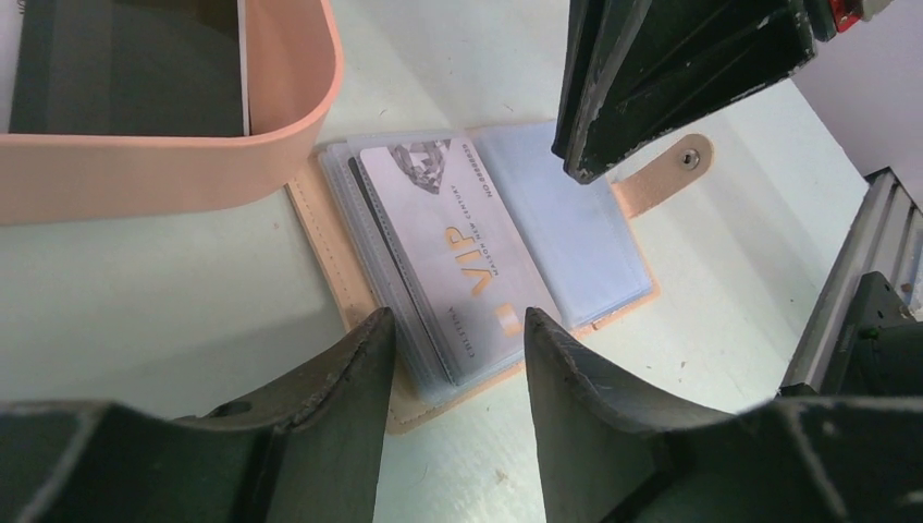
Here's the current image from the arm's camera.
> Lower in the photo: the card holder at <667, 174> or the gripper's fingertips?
the gripper's fingertips
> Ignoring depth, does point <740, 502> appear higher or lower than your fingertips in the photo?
lower
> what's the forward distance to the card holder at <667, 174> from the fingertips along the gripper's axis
10.1 cm
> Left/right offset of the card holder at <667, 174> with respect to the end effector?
10.4 cm right
